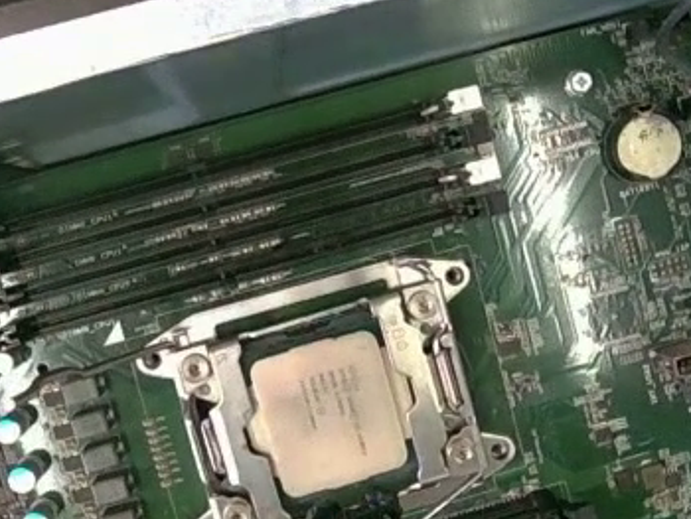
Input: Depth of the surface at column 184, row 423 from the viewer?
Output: 236 millimetres
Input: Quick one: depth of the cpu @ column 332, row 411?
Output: 232 millimetres
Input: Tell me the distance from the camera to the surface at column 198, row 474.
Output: 238 millimetres
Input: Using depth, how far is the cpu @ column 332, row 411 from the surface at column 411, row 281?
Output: 46 millimetres
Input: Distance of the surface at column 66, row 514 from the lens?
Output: 235 millimetres
